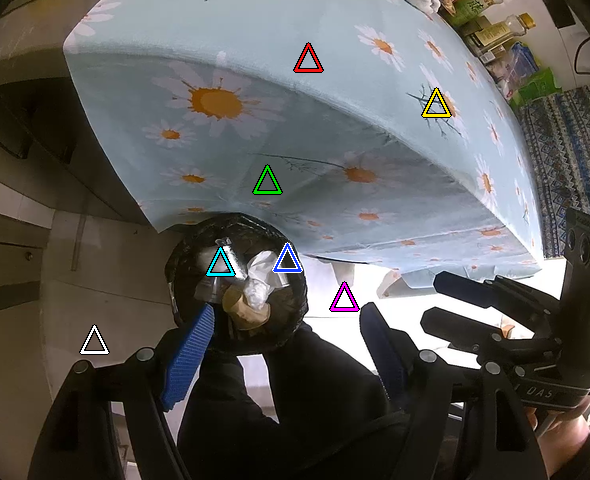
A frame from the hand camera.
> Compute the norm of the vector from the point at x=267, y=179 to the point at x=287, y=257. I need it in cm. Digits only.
27.8
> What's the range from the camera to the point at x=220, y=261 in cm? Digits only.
44.8
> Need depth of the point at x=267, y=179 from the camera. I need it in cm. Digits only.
20.3
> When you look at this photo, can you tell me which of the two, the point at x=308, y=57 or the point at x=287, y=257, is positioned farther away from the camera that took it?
point at x=287, y=257
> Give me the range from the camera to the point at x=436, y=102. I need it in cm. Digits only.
13.6
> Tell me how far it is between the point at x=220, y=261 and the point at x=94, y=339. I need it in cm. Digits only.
73.1
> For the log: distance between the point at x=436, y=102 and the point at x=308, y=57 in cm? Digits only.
11.0
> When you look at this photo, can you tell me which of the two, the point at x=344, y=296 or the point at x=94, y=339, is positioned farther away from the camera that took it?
point at x=344, y=296
